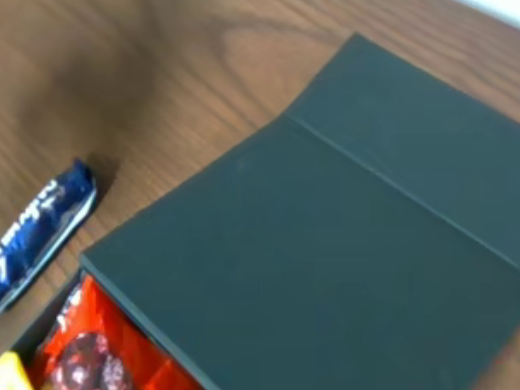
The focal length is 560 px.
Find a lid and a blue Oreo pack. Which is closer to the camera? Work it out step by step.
Lid: pixel (336, 271), depth: about 32.2 cm
Blue Oreo pack: pixel (31, 242), depth: about 41.1 cm
Depths: 32.2 < 41.1
Closer: lid
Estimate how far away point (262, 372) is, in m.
0.290
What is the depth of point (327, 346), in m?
0.296
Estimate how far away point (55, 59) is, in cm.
47.9
